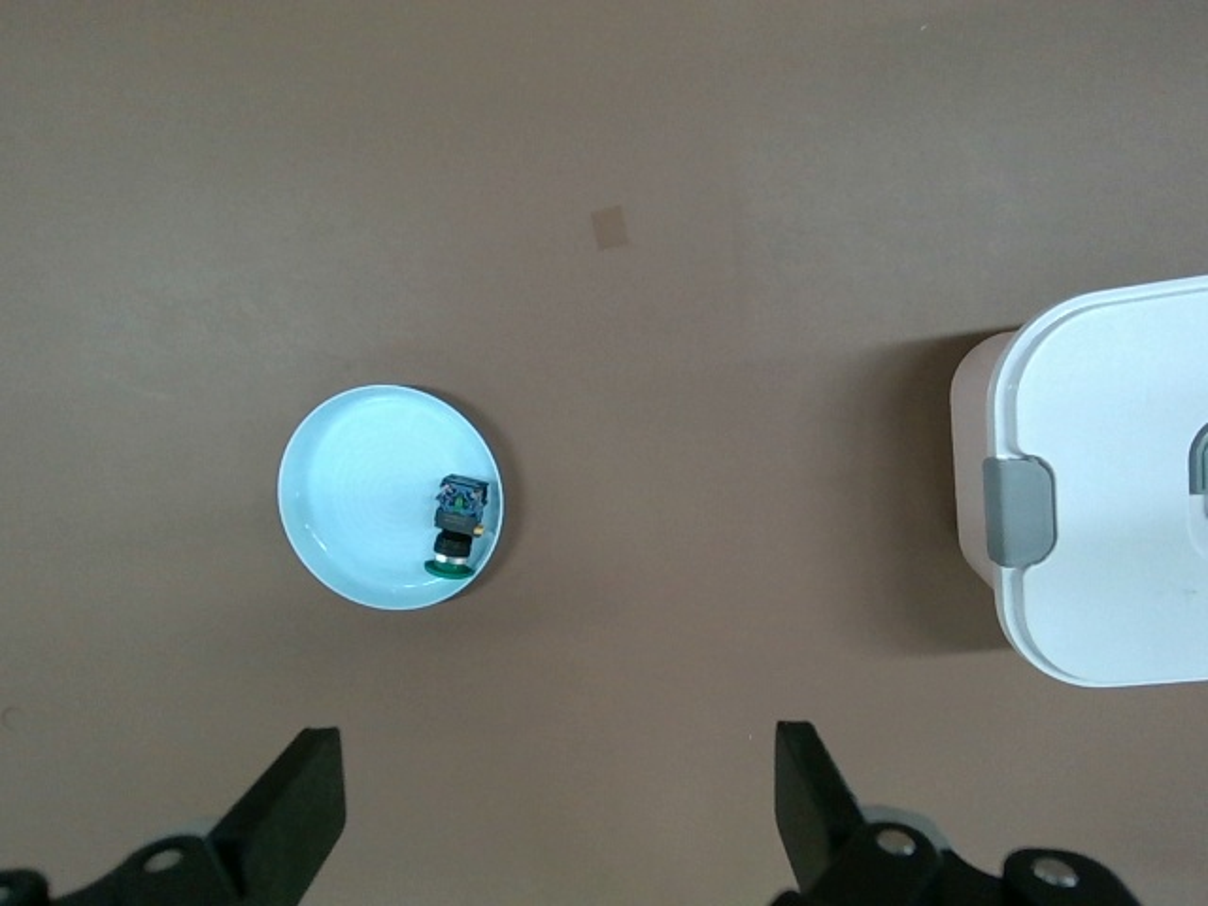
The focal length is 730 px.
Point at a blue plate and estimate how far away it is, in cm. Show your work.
Position in the image: (367, 461)
Edge pixels: (390, 385), (390, 608)
Apparent size = 608 − 385 = 223 px
Actual size ≈ 18.3 cm
Depth = focal length × actual size ÷ apparent size = 730 × 18.3 ÷ 223 = 59.9 cm
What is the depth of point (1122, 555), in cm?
42.2
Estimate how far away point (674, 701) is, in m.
0.617
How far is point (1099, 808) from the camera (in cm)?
60.7
